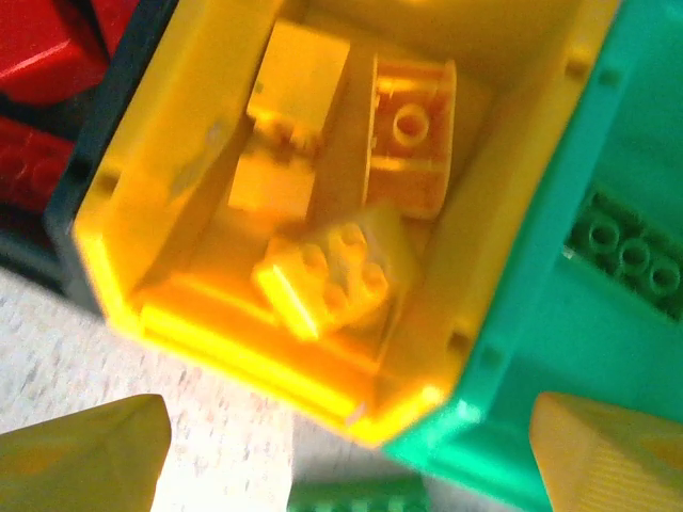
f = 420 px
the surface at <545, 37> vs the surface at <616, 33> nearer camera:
surface at <616, 33>
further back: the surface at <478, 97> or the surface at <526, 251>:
surface at <478, 97>
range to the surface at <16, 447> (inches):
2.7
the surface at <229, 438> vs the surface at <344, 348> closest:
surface at <344, 348>
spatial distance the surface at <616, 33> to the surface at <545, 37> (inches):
1.0
